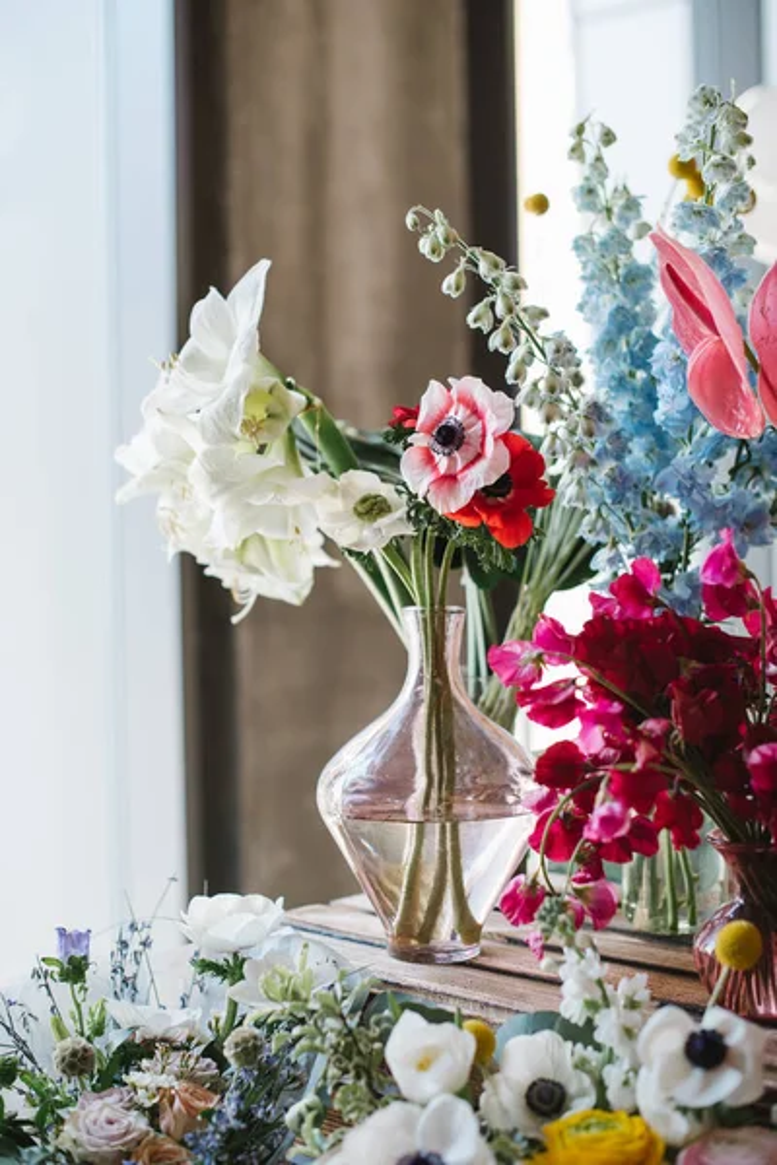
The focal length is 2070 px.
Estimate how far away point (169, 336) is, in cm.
181.2
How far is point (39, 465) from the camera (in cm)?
175.3
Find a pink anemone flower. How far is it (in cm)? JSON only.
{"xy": [457, 443], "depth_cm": 121.7}
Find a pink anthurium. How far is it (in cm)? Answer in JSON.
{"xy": [709, 340], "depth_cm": 117.9}
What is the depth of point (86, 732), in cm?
178.7
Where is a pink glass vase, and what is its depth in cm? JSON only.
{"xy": [432, 802], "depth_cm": 128.5}
